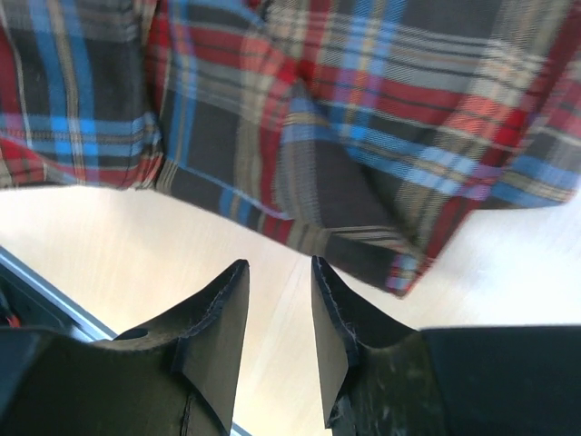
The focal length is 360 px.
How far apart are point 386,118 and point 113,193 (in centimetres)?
21.3

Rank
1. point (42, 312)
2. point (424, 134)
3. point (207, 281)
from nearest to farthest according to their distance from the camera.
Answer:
point (424, 134), point (207, 281), point (42, 312)

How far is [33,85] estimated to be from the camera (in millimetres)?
175

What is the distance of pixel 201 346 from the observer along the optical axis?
7.3cm

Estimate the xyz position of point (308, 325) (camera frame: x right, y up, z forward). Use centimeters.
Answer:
(1.1, -7.1, 24.1)

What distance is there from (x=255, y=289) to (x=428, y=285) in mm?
113

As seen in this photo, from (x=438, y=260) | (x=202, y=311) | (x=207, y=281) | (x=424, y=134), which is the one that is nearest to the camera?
(x=202, y=311)

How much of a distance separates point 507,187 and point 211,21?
16.5 centimetres

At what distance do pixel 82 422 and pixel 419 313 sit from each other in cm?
20.2

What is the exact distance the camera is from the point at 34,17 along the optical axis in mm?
165

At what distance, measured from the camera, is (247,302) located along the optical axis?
0.456 ft

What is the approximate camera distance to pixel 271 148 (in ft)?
0.609

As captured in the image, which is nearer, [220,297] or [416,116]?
[220,297]

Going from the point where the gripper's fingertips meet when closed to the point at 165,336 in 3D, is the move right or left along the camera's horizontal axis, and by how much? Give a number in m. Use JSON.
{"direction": "left", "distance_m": 0.020}

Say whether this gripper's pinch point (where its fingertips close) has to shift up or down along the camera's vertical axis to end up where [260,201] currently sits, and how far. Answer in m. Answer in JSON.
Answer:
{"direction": "up", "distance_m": 0.030}

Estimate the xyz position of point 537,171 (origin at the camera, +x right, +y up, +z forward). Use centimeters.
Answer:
(10.1, 2.0, 14.6)

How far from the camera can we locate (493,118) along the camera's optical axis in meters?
0.142

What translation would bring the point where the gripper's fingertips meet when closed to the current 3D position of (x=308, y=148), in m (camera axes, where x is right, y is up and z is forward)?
(0.013, 0.054, 0.025)

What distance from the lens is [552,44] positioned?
5.22 inches

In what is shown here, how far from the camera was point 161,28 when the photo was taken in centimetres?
19.8

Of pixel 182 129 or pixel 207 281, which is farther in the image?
pixel 207 281

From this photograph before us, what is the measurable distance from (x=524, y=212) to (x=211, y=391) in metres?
0.173

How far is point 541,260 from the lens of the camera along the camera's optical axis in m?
0.182

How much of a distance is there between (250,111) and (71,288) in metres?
0.255

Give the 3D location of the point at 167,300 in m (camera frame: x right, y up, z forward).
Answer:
(-0.099, -0.063, 0.284)

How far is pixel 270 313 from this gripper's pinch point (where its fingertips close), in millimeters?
112

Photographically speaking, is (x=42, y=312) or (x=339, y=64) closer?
(x=339, y=64)
